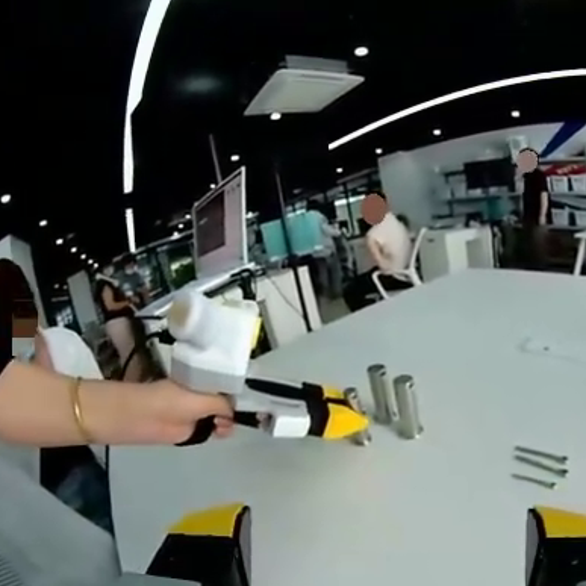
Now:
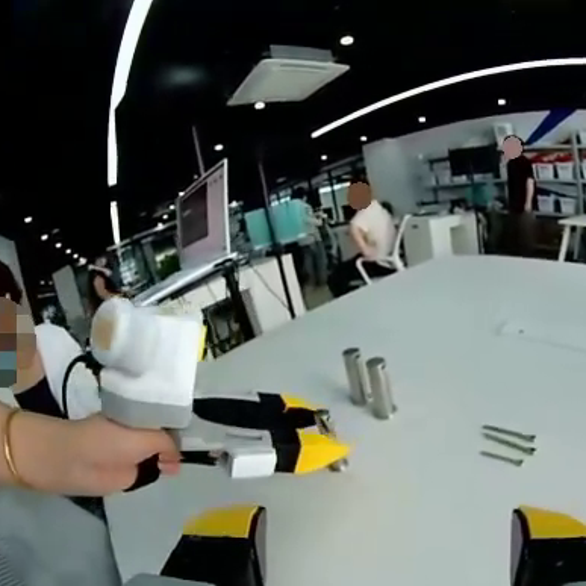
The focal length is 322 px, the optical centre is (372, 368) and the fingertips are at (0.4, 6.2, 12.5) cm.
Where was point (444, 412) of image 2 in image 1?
[472, 432]
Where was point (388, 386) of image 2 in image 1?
[415, 406]
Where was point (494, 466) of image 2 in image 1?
[526, 489]
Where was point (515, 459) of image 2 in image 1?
[547, 482]
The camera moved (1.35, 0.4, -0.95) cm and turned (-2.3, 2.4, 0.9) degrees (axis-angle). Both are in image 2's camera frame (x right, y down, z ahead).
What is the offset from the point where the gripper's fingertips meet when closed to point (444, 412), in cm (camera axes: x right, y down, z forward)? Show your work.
In image 1: (472, 432)
Lens distortion: too large to triangulate
Estimated depth ≈ 33.1 cm
Right of the camera = (x − centre x) × depth / focal length = (444 − 372) × 33.1 / 322 = 7.4 cm
Down from the camera = (y − centre y) × depth / focal length = (412 − 368) × 33.1 / 322 = 4.5 cm
From the fingertips = (right, down, depth) − fingertips = (7.4, 4.5, 33.1) − (0.4, 6.2, 12.5) = (7.0, -1.7, 20.6) cm
If I closed now, would that point be between the fingertips? no
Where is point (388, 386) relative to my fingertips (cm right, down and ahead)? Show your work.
In image 1: (415, 406)
Lens distortion: small
With the camera's turn undone = (415, 406) rotated by (2.3, -2.4, -0.9) degrees = (402, 392)
Disparity in x = 402 − 388 = 14 px
Pixels from centre = 402 − 372 = 30 px
Depth = (focal length × move right − pixels from centre × move ahead) / disparity = (322 × 1.35 − 30 × (-0.95)) / 14 = (434.7 − (-28.5)) / 14 = 463.2 / 14 = 33.1 cm
Right of the camera = (x − centre x) × depth / focal length = (388 − 372) × 33.1 / 322 = 1.6 cm
Down from the camera = (y − centre y) × depth / focal length = (386 − 368) × 33.1 / 322 = 1.9 cm
From the fingertips = (right, down, depth) − fingertips = (1.6, 1.9, 33.1) − (0.4, 6.2, 12.5) = (1.2, -4.3, 20.6) cm
If I closed now, would that point be between the fingertips? no
